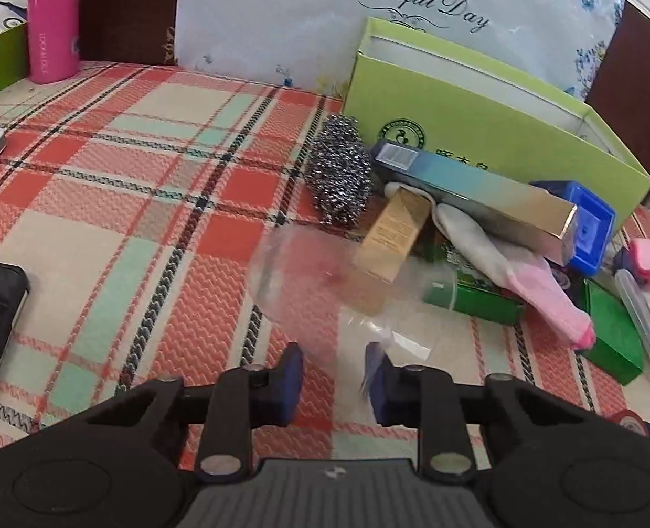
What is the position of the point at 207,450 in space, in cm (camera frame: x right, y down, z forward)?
(-2.2, 3.5, 6.5)

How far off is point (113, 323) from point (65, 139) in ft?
0.597

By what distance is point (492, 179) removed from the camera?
0.658 feet

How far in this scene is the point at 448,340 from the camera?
20.2 centimetres

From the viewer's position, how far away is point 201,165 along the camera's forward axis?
25.7cm

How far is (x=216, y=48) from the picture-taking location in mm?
375

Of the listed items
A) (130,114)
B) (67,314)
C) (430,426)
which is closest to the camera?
(430,426)

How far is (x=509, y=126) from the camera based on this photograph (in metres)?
0.248

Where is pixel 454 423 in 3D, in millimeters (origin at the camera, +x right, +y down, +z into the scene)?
(27, 33, 73)

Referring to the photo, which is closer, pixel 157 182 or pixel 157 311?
pixel 157 311

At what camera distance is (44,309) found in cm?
15.7

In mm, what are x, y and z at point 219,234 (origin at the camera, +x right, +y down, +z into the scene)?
(-61, -17, 220)

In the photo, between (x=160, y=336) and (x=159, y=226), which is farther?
(x=159, y=226)

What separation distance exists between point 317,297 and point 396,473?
0.147 metres

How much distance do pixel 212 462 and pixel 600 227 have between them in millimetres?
279

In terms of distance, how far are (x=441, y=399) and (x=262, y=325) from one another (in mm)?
118

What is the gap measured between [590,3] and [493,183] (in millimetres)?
323

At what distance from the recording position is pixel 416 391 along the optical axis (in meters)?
0.095

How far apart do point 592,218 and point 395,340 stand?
0.553 ft

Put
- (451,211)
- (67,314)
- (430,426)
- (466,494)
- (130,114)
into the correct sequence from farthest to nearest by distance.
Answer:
1. (130,114)
2. (451,211)
3. (67,314)
4. (430,426)
5. (466,494)

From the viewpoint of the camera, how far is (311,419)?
0.159 metres

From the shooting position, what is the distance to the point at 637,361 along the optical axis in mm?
196

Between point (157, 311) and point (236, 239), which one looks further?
point (236, 239)
